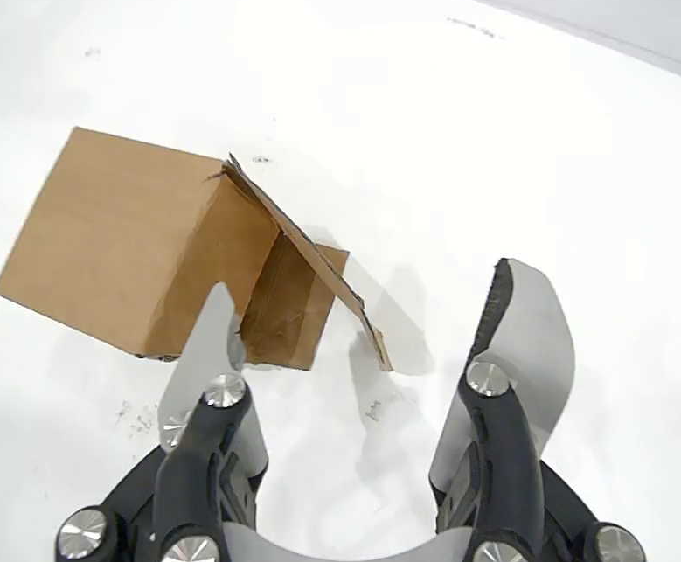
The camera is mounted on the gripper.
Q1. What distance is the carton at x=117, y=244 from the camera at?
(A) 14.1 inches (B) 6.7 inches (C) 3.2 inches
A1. B

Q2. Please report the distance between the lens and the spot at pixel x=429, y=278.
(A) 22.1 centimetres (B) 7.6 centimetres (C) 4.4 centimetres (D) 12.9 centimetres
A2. A

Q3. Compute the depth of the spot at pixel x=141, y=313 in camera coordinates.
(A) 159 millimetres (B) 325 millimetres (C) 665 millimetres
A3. A

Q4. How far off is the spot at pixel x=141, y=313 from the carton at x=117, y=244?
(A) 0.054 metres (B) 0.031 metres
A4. B

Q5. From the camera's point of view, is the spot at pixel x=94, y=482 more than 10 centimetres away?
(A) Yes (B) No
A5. A

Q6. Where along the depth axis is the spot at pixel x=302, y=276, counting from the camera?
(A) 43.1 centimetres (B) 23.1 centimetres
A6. B

